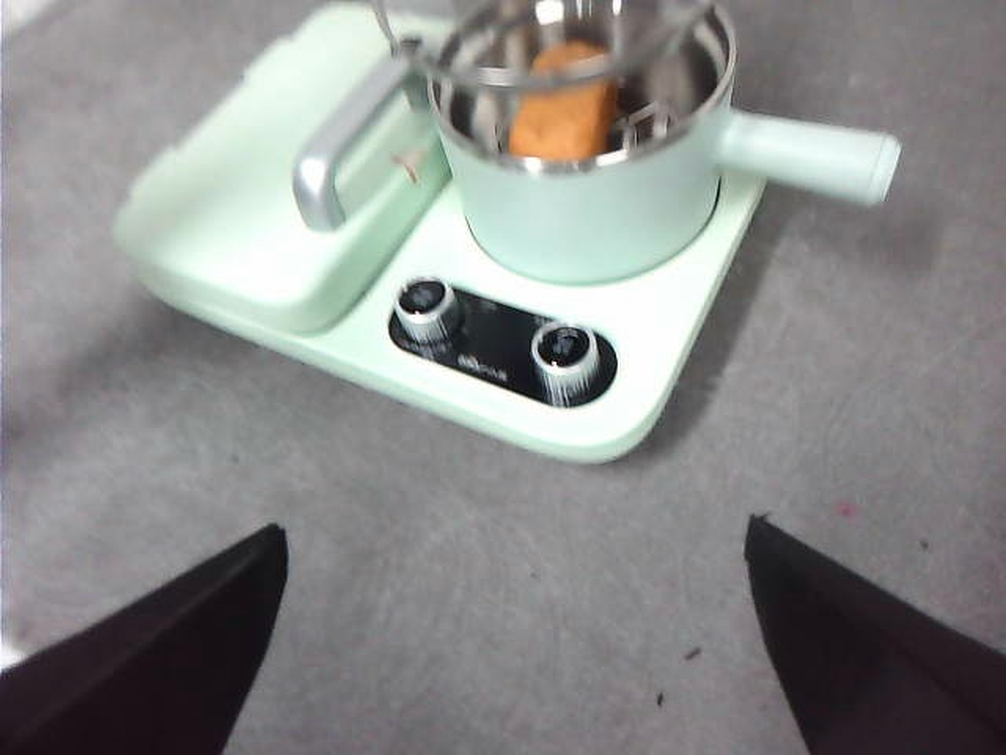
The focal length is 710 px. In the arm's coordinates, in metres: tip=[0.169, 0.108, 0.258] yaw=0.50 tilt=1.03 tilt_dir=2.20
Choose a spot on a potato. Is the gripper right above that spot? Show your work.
Potato: pixel (565, 103)
Going straight down, the gripper lands: below the picture
Gap right in the picture ≈ 0.003 m
Gap up in the picture ≈ 0.277 m
Picture right, in the arm's axes = (cos(yaw), sin(yaw)) = (cos(0.50), sin(0.50)) = (0.878, 0.479)
Picture up, in the arm's axes = (-sin(yaw), cos(yaw)) = (-0.479, 0.878)
Move = gap right × picture right + gap up × picture up = 0.003 × (0.878, 0.479) + 0.277 × (-0.479, 0.878) = (-0.130, 0.245) m
New position = tip + move = (0.169, 0.108) + (-0.130, 0.245) = (0.039, 0.353) m
Distance to move = √((-0.130)² + 0.245²) = 0.277 m
Lined up (within 0.02 m)? 0.277 ≥ 0.02, so no
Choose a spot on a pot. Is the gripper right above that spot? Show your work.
Pot: pixel (590, 189)
Going straight down, the gripper lands: below the picture
Gap right in the picture ≈ 0.012 m
Gap up in the picture ≈ 0.222 m
Picture right, in the arm's axes = (cos(yaw), sin(yaw)) = (cos(0.50), sin(0.50)) = (0.878, 0.479)
Picture up, in the arm's axes = (-sin(yaw), cos(yaw)) = (-0.479, 0.878)
Move = gap right × picture right + gap up × picture up = 0.012 × (0.878, 0.479) + 0.222 × (-0.479, 0.878) = (-0.096, 0.201) m
New position = tip + move = (0.169, 0.108) + (-0.096, 0.201) = (0.073, 0.309) m
Distance to move = √((-0.096)² + 0.201²) = 0.223 m
Lined up (within 0.02 m)? 0.223 ≥ 0.02, so no
